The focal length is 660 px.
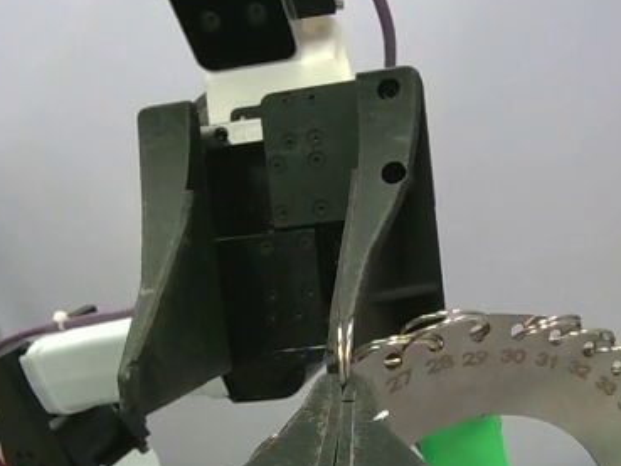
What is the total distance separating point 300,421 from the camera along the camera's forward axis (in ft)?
0.37

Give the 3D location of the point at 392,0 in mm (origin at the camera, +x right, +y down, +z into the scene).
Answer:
(87, -238, 703)

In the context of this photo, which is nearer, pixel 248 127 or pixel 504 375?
pixel 504 375

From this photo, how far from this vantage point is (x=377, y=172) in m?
0.21

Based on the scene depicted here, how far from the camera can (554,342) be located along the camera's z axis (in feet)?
0.58

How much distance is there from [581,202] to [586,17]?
0.19 metres

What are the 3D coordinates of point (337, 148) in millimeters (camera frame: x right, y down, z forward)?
(10, -30, 244)

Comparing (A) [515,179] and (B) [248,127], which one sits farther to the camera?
(A) [515,179]

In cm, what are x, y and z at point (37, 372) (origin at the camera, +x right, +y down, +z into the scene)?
(-18.3, 9.5, 45.4)

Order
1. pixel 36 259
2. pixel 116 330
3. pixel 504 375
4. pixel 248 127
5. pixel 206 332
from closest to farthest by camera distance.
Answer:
pixel 504 375 < pixel 206 332 < pixel 248 127 < pixel 116 330 < pixel 36 259

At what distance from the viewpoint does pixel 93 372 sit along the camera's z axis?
17.64 inches

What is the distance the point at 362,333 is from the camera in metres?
0.18

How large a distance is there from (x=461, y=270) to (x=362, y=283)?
588 mm

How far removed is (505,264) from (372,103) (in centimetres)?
55.9

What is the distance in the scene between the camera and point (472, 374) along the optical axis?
17.7 centimetres

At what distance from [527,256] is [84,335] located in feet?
1.62

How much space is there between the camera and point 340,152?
24.3 cm

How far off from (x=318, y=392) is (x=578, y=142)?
666mm

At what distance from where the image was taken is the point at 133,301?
2.552ft

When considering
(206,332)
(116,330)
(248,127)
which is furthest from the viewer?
(116,330)

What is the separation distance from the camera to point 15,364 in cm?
46.1

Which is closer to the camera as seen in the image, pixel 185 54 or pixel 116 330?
pixel 116 330
